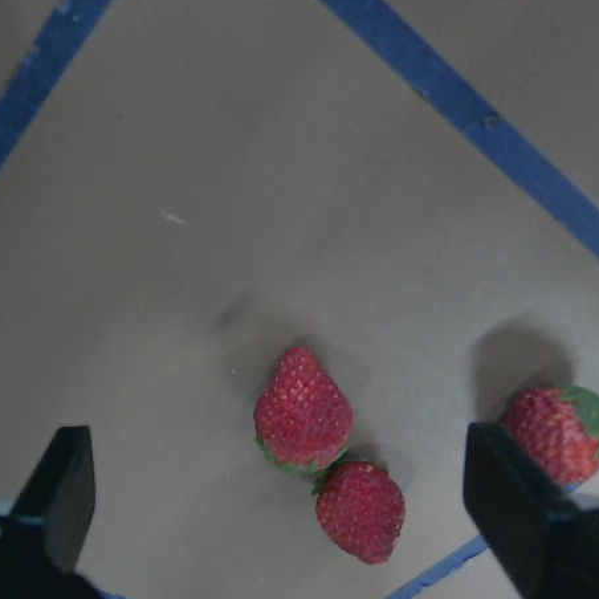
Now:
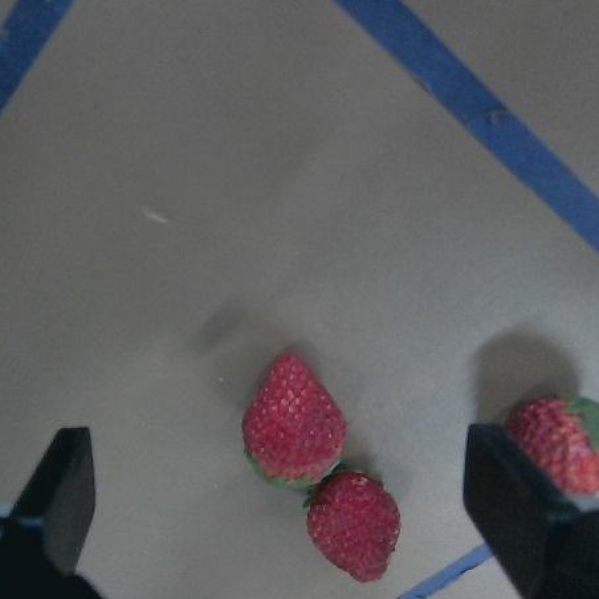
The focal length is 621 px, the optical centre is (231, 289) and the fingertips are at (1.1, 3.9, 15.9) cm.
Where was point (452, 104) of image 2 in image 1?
[448, 111]
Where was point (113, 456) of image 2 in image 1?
[128, 447]
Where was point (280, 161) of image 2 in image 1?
[289, 165]
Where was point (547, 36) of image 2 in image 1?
[536, 49]
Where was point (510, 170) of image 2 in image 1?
[504, 172]
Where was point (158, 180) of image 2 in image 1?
[176, 184]
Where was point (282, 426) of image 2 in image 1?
[292, 413]
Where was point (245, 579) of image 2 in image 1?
[257, 567]
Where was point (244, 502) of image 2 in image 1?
[255, 491]
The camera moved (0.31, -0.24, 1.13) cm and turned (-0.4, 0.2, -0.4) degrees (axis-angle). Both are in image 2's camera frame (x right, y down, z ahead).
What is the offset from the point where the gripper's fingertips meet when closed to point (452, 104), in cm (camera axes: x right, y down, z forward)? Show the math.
In image 1: (448, 111)
Lens distortion: small
Without the rotation = (448, 111) rotated by (0.4, -0.2, 0.4) degrees = (447, 108)
Parallax in x = 447 − 452 = -5 px, too small to triangulate
Estimated depth ≈ 15.2 cm
Right of the camera = (x − centre x) × depth ÷ focal length = (452 − 231) × 15.2 ÷ 621 = 5.4 cm
Down from the camera = (y − centre y) × depth ÷ focal length = (104 − 289) × 15.2 ÷ 621 = -4.5 cm
Offset = (right, down, depth) − fingertips = (5.4, -4.5, 15.2) − (1.1, 3.9, 15.9) = (4.3, -8.4, -0.7) cm
Is that point where the fingertips would close? no
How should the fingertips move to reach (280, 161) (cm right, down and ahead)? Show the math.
In image 1: (289, 165)
Lens distortion: small
Without the rotation = (289, 165) rotated by (0.4, -0.2, 0.4) degrees = (288, 161)
Parallax in x = 288 − 280 = 8 px, too small to triangulate
Estimated depth ≈ 15.8 cm
Right of the camera = (x − centre x) × depth ÷ focal length = (280 − 231) × 15.8 ÷ 621 = 1.2 cm
Down from the camera = (y − centre y) × depth ÷ focal length = (161 − 289) × 15.8 ÷ 621 = -3.3 cm
Offset = (right, down, depth) − fingertips = (1.2, -3.3, 15.8) − (1.1, 3.9, 15.9) = (0.1, -7.2, -0.1) cm
Is that point where the fingertips would close? no
